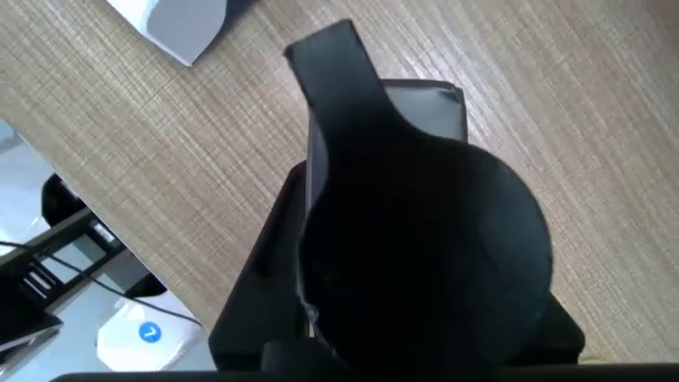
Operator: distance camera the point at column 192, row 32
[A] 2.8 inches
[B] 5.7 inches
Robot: [B]
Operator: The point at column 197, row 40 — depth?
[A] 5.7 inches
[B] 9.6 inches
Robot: [A]
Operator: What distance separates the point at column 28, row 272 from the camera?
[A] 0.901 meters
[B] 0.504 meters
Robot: [B]
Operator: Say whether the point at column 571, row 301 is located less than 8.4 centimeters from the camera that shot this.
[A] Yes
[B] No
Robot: [B]
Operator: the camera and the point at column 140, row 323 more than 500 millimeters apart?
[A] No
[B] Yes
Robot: [B]
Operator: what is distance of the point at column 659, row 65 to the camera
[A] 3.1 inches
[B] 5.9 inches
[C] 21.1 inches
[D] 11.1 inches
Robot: [B]
